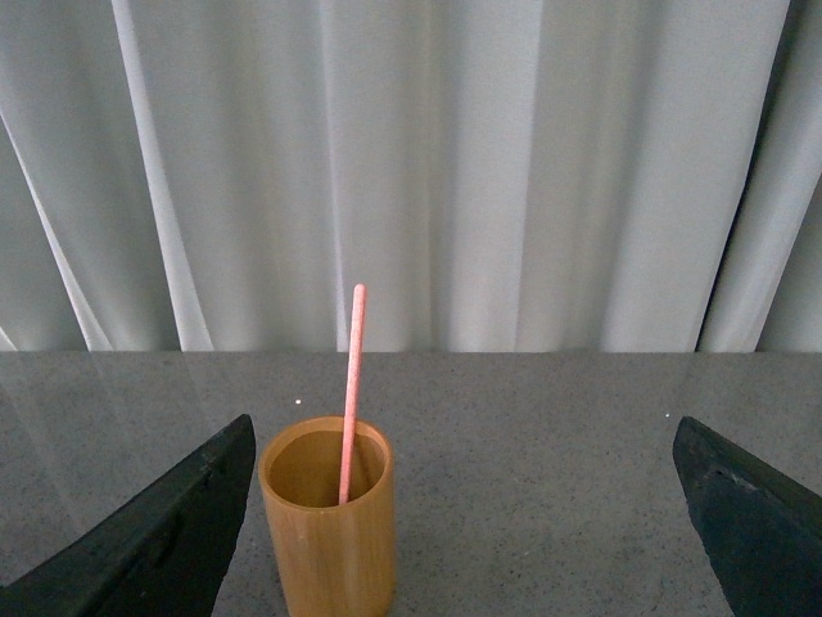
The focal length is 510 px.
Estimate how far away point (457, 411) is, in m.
0.54
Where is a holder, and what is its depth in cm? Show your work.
Location: (328, 530)
Edge pixels: (269, 519), (393, 515)
Apparent size = √((393 − 269)² + (519 − 515)²) = 124 px
Physical size ≈ 7.4 cm
Depth = focal length × physical size / apparent size = 510 × 7.4 / 124 = 30.4 cm
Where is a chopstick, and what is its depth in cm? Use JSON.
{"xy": [349, 387], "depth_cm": 32.1}
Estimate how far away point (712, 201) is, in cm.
53.5
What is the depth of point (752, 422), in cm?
52.7
